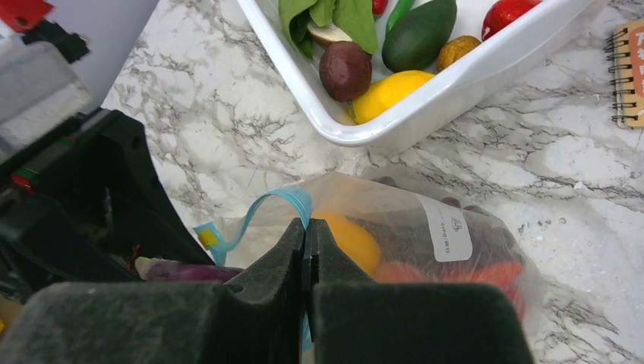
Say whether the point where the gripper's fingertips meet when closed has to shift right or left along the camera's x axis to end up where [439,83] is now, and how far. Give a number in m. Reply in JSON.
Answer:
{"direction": "right", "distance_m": 0.089}

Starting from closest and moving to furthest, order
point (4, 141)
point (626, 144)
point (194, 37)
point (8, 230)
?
point (4, 141) < point (8, 230) < point (626, 144) < point (194, 37)

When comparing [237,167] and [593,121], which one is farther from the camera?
[237,167]

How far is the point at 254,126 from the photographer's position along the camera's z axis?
1.554 ft

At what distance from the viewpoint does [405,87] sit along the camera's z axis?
33.3 centimetres

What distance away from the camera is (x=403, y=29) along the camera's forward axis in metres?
0.351

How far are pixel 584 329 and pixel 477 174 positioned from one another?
0.547ft

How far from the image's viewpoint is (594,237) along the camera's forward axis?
300mm

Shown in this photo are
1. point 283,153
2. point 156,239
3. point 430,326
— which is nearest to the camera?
point 430,326

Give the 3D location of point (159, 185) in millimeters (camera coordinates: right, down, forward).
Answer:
(-104, 1, 206)

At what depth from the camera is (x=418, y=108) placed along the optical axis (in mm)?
238

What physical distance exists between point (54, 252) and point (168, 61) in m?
0.516

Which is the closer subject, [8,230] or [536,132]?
[8,230]

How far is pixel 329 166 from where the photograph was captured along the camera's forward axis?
416 millimetres

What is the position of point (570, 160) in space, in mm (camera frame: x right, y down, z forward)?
(241, -23, 318)

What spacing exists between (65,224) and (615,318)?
0.408 m

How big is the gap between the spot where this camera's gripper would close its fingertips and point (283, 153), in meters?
0.307

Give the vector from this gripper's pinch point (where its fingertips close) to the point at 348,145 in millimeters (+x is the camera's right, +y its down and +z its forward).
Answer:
(25, -48, 105)

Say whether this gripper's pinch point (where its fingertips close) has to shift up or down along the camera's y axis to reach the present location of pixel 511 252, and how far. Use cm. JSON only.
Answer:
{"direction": "down", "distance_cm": 4.8}

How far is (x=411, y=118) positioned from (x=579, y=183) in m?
0.197

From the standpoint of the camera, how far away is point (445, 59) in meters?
0.341

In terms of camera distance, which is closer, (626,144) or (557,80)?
(626,144)

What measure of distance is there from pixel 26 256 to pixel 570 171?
40.8 cm

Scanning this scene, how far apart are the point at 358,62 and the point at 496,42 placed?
13.8 centimetres

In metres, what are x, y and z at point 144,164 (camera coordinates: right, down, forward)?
(-0.106, -0.011, 0.192)

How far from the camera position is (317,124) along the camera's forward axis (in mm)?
265

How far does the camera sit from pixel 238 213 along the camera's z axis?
45.7 cm
